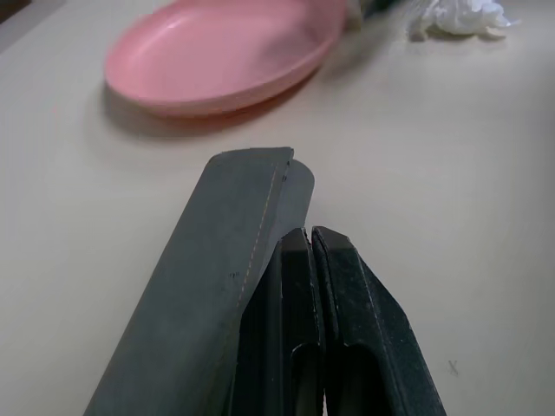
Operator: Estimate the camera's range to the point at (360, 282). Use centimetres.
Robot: 6.8 cm.
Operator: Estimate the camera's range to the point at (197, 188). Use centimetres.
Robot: 16.2 cm.
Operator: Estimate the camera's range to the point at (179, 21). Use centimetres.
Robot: 33.7 cm.
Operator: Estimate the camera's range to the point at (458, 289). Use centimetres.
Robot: 14.2 cm.
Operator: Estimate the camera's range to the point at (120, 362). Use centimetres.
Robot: 11.3 cm.
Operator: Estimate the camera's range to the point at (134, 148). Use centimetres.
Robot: 24.3 cm.
